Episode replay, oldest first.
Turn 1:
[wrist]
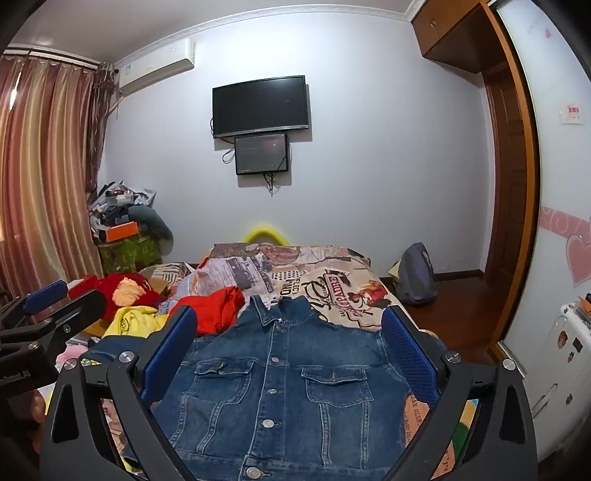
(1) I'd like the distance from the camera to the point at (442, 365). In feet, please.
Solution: 0.2 ft
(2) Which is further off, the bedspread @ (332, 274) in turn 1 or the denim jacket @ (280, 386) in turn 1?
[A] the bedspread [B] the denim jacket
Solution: [A]
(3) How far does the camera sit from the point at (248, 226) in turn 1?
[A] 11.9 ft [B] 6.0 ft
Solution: [B]
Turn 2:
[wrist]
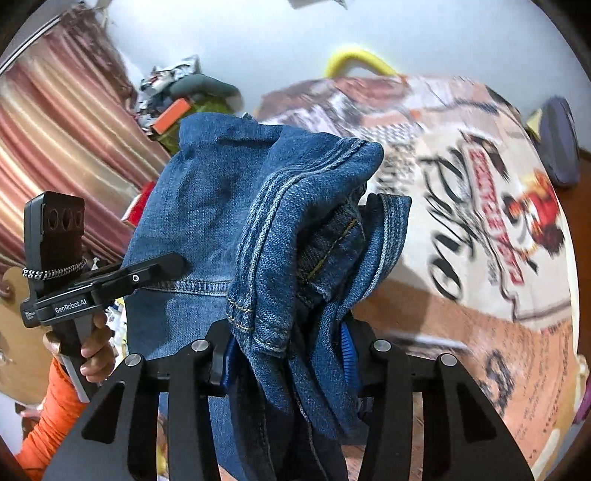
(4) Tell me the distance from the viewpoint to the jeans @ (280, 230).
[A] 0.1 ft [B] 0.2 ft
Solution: [B]
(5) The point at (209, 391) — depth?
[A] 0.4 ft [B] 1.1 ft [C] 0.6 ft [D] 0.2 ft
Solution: [D]
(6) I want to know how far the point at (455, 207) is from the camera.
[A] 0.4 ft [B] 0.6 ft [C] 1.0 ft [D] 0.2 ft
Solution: [C]
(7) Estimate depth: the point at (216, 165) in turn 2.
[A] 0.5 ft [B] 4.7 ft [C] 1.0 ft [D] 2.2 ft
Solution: [A]
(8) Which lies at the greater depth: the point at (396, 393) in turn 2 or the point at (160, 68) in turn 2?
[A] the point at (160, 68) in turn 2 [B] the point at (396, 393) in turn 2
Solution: [A]
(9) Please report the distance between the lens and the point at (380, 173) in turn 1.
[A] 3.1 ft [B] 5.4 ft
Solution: [B]
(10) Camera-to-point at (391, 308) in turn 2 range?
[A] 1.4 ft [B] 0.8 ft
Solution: [B]
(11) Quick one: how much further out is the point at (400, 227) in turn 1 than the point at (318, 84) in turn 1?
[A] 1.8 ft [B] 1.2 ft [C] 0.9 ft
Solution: [C]
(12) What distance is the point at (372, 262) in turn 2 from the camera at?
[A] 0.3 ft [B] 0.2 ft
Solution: [A]
